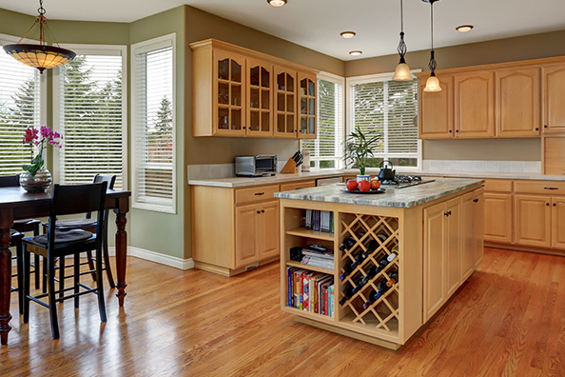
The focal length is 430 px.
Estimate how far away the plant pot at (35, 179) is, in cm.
316.9
